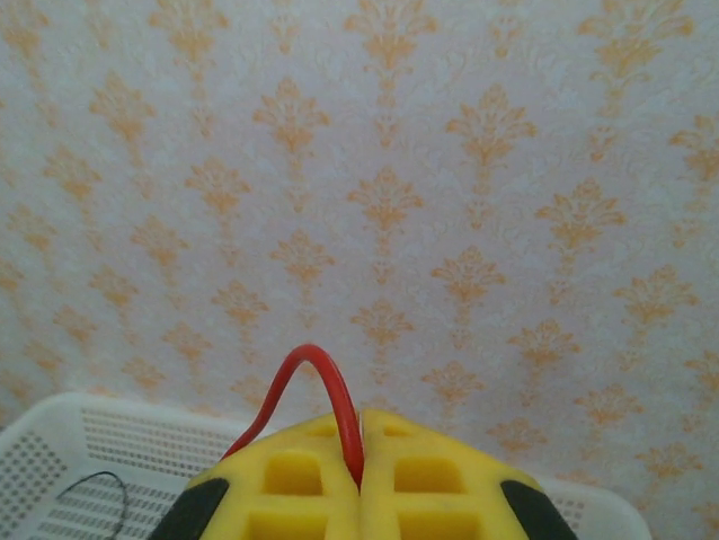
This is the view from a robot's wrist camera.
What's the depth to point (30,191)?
414 mm
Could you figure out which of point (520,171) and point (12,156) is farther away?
Point (12,156)
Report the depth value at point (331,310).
413 mm
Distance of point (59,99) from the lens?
357 mm
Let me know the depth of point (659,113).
270 mm
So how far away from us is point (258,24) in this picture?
295 mm
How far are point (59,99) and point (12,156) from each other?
87 mm
